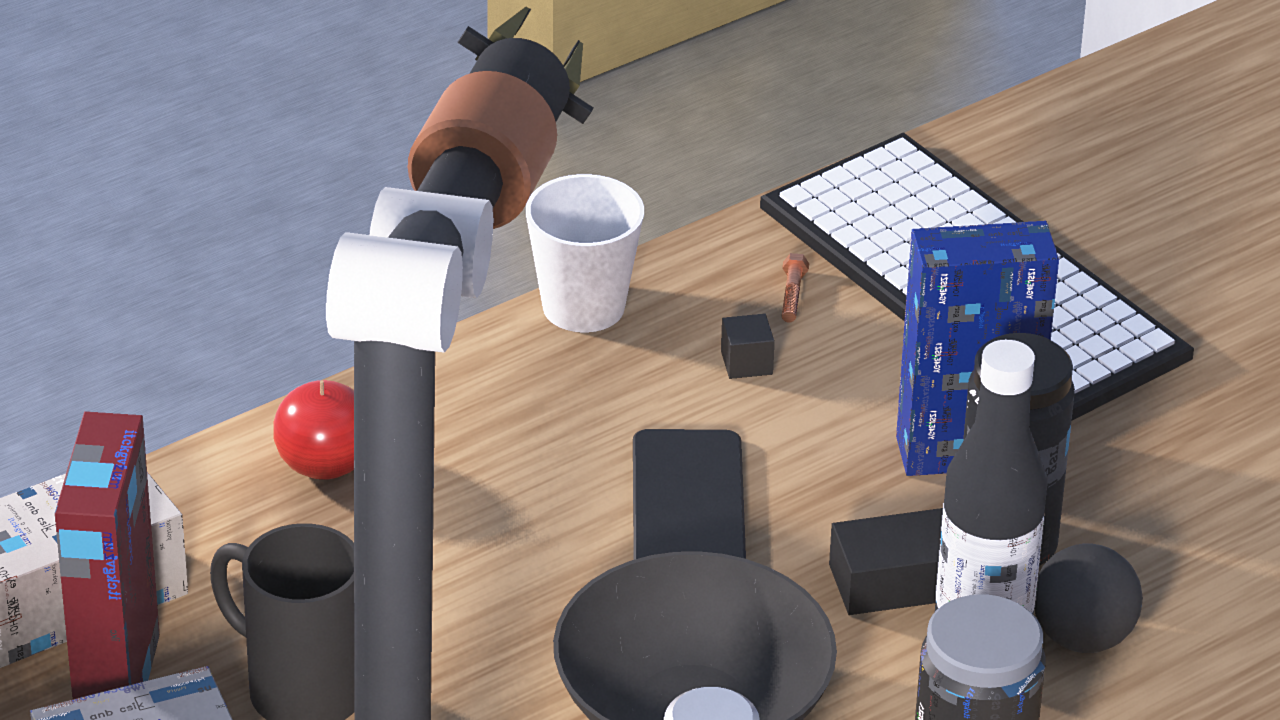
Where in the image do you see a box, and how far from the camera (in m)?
(107, 556), 2.350 m

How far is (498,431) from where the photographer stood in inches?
105.06

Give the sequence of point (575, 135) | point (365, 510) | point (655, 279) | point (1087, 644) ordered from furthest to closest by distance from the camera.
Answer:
1. point (575, 135)
2. point (655, 279)
3. point (1087, 644)
4. point (365, 510)

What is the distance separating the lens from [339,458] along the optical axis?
8.520ft

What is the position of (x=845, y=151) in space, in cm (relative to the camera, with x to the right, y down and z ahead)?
(21.2, -21.5, 423.0)

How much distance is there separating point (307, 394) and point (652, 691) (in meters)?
0.31

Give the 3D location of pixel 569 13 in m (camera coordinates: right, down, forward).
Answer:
(-0.073, -0.359, 4.247)

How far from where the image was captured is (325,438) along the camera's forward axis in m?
2.59

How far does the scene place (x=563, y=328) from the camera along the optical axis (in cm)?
275.2

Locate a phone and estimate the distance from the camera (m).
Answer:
(688, 492), 2.612 m

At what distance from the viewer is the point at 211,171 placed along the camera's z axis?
164.74 inches

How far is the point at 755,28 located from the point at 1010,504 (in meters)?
2.04

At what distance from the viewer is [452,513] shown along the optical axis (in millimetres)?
2605

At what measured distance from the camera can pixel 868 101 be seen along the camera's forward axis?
430.0 centimetres

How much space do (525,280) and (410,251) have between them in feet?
6.71

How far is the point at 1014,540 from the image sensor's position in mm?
2424

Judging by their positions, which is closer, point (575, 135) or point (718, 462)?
point (718, 462)

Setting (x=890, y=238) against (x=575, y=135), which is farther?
(x=575, y=135)

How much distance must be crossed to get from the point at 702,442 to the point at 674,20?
1.75 meters
